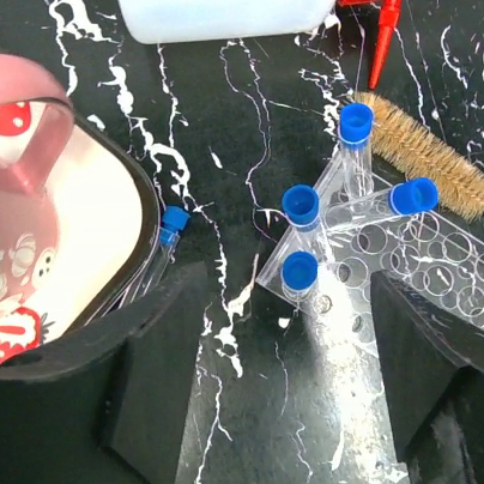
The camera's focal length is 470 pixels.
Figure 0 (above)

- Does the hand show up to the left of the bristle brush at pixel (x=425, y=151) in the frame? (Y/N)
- Y.
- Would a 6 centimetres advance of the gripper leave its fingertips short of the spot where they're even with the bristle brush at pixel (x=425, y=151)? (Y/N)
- Y.
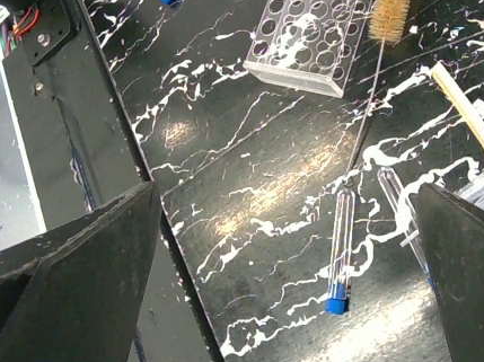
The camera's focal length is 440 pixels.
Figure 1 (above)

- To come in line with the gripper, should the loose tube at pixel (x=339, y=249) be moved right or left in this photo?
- Left.
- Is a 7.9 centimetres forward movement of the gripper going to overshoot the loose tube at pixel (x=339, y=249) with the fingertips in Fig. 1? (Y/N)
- Y.
